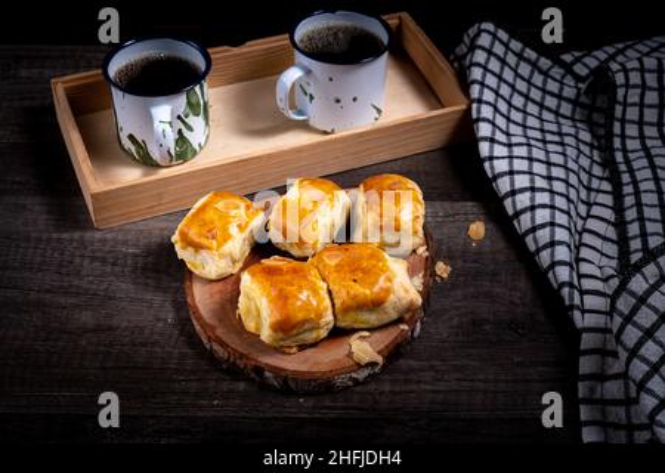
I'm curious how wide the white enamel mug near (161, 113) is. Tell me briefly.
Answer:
I'd estimate 73 mm.
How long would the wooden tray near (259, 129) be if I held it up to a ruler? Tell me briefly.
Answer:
324 mm end to end.
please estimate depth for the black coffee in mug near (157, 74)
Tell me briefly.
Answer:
About 1070 mm from the camera.
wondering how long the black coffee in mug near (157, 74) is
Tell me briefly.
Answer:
Somewhere around 67 mm.
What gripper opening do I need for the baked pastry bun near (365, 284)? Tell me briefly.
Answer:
That'd be about 60 mm.
